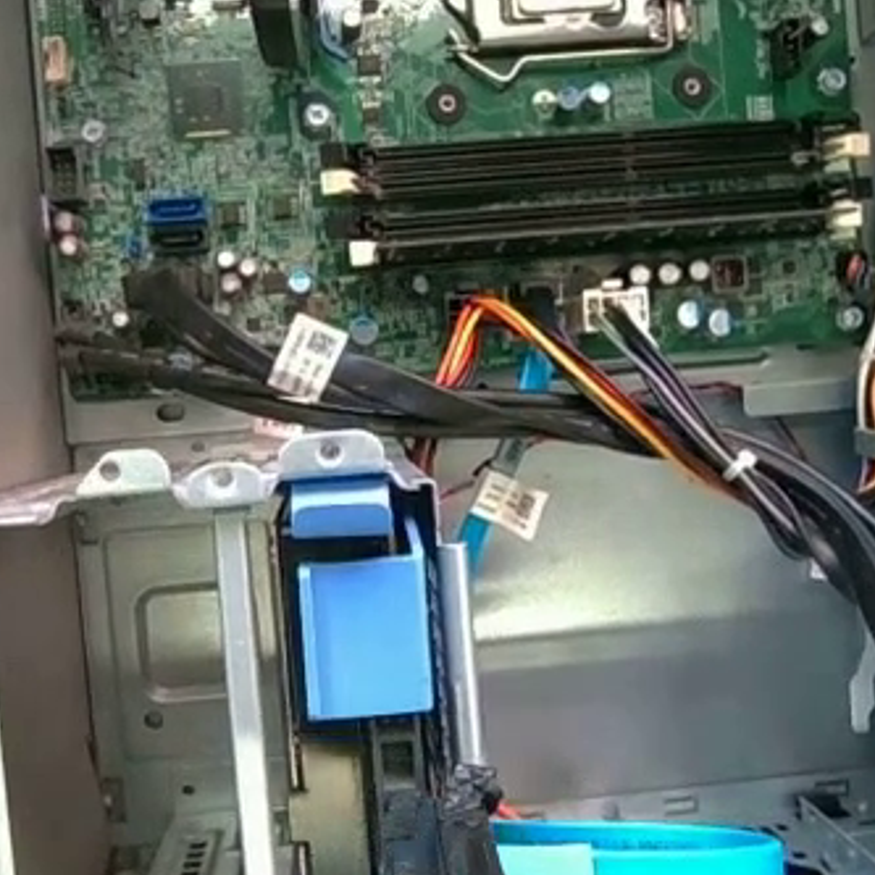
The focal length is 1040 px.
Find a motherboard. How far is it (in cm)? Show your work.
Location: (392, 53)
Edges: (40, 80), (847, 80)
Apparent span = 847 − 40 = 807 px
True span ≈ 24.4 cm
Distance from the camera = focal length × true span ÷ apparent span = 1040 × 24.4 ÷ 807 = 31.4 cm
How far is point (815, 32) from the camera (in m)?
0.312
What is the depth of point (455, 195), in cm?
30.5
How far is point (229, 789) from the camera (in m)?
0.327
